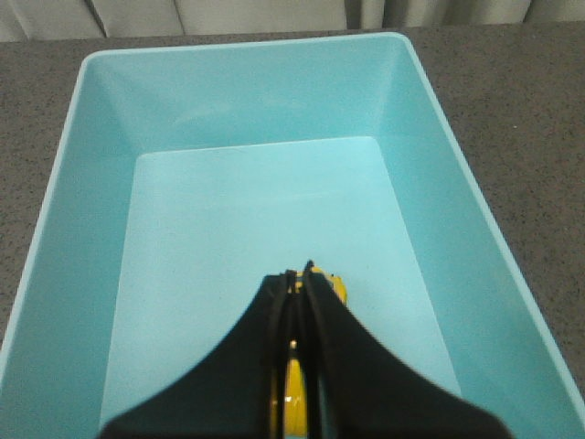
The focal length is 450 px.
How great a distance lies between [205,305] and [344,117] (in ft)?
0.65

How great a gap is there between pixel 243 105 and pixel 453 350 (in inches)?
9.44

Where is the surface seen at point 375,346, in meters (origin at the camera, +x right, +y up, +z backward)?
(0.015, -0.026, -0.081)

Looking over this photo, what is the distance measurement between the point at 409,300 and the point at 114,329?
20.2cm

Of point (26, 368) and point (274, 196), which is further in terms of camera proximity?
point (274, 196)

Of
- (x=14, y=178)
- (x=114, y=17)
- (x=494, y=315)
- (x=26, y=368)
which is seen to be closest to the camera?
(x=26, y=368)

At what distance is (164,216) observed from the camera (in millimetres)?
359

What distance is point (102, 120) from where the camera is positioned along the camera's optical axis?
330mm

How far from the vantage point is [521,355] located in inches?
8.42

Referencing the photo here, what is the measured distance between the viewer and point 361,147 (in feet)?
1.33

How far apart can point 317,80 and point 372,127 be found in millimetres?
76

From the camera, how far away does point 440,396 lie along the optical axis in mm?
65

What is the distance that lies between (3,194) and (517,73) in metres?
0.51

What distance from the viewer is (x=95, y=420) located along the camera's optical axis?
259mm

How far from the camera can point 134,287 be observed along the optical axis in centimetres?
32.1

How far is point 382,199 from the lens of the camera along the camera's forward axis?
370mm

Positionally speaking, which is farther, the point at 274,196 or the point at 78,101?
the point at 274,196

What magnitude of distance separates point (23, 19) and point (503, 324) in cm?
54.3

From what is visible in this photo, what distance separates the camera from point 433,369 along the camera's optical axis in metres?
0.29

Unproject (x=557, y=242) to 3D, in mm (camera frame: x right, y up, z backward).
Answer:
(202, -33, -347)

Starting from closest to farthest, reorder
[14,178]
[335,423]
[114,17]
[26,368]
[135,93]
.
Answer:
[335,423]
[26,368]
[135,93]
[14,178]
[114,17]

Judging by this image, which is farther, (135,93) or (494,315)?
(135,93)

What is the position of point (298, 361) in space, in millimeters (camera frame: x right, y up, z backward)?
(1, -40, -112)
